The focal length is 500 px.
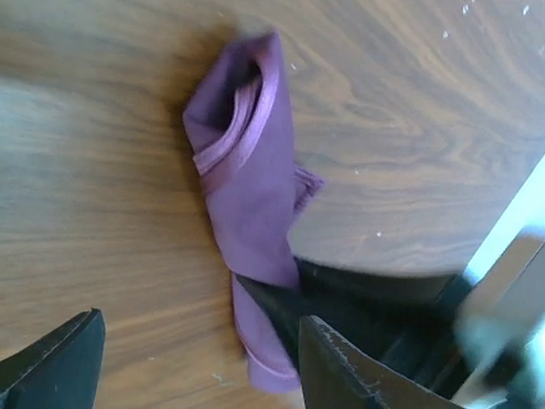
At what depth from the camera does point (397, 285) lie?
0.735ft

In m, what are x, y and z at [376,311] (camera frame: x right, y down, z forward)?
(0.045, 0.047, 0.221)

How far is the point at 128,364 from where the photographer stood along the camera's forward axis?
270 millimetres

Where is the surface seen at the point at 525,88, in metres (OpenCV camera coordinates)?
(0.230, -0.105, 0.485)

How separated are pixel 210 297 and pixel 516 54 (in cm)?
31.5

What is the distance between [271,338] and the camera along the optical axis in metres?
0.307

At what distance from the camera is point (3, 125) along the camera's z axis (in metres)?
0.151

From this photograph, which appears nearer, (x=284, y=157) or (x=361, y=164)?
(x=284, y=157)

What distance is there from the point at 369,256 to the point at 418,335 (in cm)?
24.1

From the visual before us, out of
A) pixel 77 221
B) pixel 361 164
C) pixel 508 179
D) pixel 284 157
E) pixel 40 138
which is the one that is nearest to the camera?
pixel 40 138

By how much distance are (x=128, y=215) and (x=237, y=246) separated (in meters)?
0.058

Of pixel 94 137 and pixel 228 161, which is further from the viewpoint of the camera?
pixel 228 161

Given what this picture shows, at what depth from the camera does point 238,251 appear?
247mm

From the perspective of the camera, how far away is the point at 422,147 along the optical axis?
0.392m

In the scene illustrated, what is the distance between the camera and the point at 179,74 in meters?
0.192

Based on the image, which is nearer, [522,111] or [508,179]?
[522,111]

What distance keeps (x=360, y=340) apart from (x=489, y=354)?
0.071 metres

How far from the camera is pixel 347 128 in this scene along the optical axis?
0.300 meters

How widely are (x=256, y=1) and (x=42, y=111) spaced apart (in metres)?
0.094

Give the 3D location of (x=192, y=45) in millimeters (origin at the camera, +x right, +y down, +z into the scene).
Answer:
(-30, -59, 188)

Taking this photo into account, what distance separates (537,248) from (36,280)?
180 millimetres

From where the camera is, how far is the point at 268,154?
8.20 inches

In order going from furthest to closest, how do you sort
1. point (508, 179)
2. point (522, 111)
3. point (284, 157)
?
point (508, 179) > point (522, 111) > point (284, 157)
